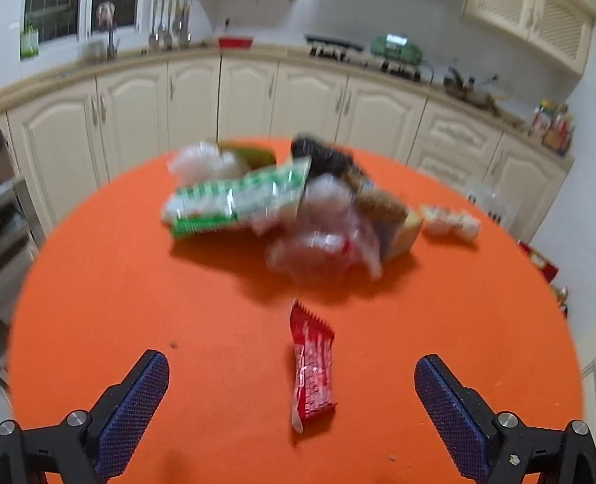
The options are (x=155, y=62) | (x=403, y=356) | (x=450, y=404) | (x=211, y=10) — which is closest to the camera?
(x=450, y=404)

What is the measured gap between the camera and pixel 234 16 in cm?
186.4

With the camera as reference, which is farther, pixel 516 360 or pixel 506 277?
pixel 506 277

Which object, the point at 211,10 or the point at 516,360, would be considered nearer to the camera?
the point at 516,360

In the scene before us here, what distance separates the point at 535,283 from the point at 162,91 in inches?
59.25

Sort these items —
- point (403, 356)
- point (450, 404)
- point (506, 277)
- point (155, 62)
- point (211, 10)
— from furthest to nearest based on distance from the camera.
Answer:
point (211, 10), point (155, 62), point (506, 277), point (403, 356), point (450, 404)

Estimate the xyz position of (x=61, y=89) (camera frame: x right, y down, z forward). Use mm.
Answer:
(-856, -583, 739)

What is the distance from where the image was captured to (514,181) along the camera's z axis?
120.4 centimetres

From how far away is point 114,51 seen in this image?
3.957 ft

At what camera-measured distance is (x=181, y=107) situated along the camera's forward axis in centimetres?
134.6

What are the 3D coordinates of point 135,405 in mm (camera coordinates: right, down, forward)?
(-47, 47, 68)

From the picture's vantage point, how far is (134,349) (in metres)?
0.175

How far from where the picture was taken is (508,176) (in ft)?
3.969

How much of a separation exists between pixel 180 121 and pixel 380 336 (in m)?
1.519

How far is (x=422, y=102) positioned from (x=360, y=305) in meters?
1.388

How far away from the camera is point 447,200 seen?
1.373 feet

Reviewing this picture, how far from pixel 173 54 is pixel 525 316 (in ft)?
5.059

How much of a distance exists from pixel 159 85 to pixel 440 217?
53.54 inches

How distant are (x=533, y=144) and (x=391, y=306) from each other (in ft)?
4.715

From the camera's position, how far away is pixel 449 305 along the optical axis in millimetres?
251

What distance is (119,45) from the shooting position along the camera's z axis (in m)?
1.231

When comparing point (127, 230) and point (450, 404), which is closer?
point (450, 404)

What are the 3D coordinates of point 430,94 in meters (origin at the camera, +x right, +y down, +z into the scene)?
(0.641, -0.719, 1.226)
